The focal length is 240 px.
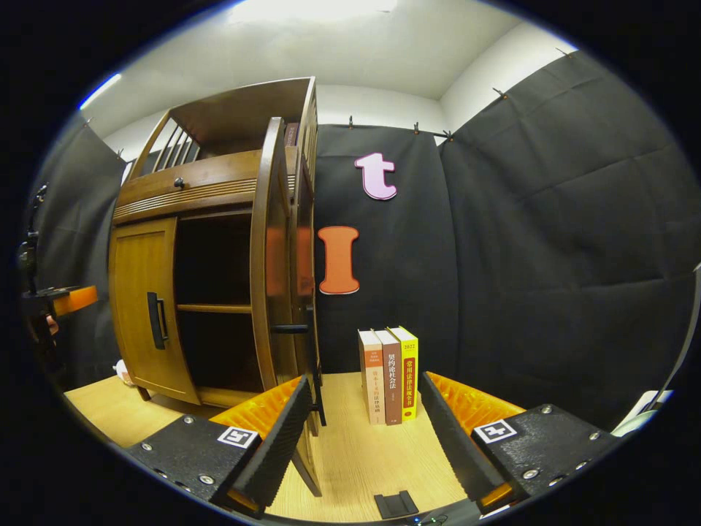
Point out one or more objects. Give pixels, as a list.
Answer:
- counter [360, 453]

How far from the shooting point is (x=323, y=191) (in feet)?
3.372

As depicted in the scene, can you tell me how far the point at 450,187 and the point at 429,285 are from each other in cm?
60.9

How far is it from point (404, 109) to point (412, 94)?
0.387 m

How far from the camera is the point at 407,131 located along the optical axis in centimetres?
113.2

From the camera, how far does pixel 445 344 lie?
97.1 cm

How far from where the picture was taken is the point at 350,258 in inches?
39.34

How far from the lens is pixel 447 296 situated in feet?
3.285

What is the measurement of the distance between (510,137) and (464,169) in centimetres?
33.4

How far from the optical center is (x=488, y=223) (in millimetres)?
864

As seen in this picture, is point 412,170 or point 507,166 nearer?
point 507,166

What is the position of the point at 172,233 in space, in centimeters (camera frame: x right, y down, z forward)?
(-42.6, -8.3, 43.6)

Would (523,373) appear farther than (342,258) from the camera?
No

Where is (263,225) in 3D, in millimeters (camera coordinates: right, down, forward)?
(-65, -32, 164)

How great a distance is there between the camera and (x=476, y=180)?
36.03 inches

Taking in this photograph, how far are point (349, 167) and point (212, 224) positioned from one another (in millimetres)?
751

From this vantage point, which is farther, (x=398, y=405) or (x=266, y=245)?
(x=398, y=405)

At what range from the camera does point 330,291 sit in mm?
976
